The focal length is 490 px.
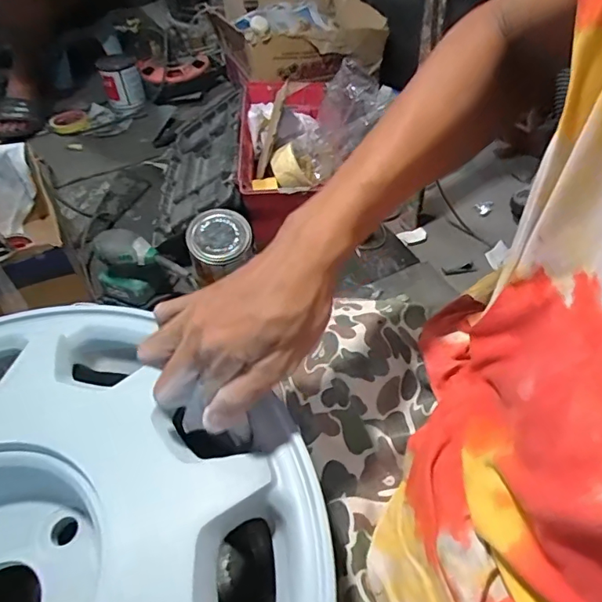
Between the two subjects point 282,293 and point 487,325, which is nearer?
point 282,293

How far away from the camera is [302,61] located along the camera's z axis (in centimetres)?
113.0

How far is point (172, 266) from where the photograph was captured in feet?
2.69

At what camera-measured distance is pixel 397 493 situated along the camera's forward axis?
0.40 metres

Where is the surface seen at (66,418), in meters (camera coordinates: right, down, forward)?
(-0.193, 0.096, 0.421)

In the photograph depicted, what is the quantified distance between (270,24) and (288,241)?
1.21 m

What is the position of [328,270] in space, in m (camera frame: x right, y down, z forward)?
(0.018, -0.021, 0.320)

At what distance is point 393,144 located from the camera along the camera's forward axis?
33.8cm

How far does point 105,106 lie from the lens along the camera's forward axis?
1.39m

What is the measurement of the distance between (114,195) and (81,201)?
2.80 inches

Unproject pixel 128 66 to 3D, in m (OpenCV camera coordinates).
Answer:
(-0.474, -0.647, 1.340)

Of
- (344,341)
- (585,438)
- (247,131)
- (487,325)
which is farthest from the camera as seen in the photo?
(247,131)

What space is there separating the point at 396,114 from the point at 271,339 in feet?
0.61

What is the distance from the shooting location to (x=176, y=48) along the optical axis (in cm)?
146.9

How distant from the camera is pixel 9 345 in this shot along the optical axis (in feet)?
1.42

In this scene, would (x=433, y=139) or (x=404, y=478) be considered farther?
(x=404, y=478)

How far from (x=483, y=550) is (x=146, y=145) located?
1.22m

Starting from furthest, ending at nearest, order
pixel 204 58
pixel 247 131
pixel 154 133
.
pixel 204 58, pixel 154 133, pixel 247 131

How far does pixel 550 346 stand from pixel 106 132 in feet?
4.33

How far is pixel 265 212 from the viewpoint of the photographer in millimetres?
843

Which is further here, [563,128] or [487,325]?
[487,325]

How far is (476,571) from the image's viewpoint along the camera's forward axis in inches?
12.21

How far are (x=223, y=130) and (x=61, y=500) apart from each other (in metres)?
0.86
